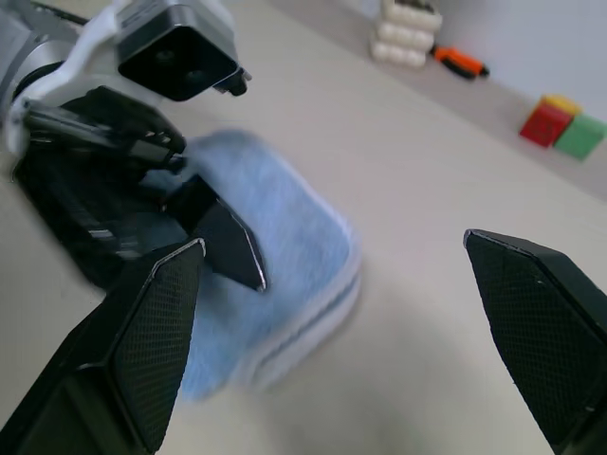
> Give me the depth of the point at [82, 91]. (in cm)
16.5
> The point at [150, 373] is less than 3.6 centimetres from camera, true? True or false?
false
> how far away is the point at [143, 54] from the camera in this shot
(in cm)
15.5
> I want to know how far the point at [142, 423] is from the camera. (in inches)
2.5
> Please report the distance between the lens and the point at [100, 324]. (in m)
0.063
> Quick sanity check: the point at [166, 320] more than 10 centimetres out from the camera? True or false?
false
